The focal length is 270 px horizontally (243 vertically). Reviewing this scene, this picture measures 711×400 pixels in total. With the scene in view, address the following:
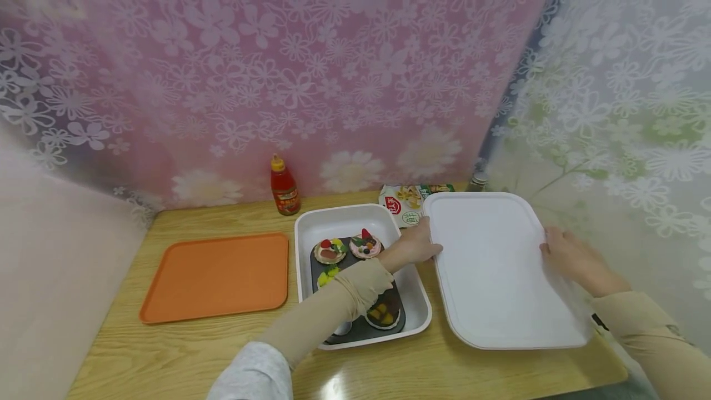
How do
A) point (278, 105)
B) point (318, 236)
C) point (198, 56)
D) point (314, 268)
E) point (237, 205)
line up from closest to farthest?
1. point (198, 56)
2. point (278, 105)
3. point (314, 268)
4. point (318, 236)
5. point (237, 205)

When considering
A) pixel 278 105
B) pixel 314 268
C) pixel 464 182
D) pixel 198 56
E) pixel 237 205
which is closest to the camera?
pixel 198 56

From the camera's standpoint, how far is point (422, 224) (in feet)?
1.665

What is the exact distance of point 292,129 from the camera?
60.2 cm

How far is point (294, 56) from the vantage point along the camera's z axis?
0.483 metres

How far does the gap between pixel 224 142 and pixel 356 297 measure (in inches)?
18.52

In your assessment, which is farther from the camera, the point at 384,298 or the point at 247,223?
the point at 247,223

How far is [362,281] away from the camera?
38.7 centimetres

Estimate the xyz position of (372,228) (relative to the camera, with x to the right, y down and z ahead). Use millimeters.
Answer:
(68, 87, 741)

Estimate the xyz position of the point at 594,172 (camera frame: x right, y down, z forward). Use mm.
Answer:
(484, -60, 526)

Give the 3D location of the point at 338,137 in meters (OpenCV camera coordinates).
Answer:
(-0.025, -0.168, 0.649)

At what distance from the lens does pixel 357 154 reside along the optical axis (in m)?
0.709

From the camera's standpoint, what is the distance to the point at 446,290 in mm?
495

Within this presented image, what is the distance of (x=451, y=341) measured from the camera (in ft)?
1.702

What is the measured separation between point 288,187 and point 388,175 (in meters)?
0.303

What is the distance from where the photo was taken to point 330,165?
72.4cm

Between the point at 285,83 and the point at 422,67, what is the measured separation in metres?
0.281

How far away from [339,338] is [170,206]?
625 mm

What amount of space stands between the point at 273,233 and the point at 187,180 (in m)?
0.270

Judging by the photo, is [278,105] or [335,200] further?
[335,200]

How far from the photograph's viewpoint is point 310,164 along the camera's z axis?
2.318ft

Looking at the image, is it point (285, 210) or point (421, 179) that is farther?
point (421, 179)

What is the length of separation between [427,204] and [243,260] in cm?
44.5
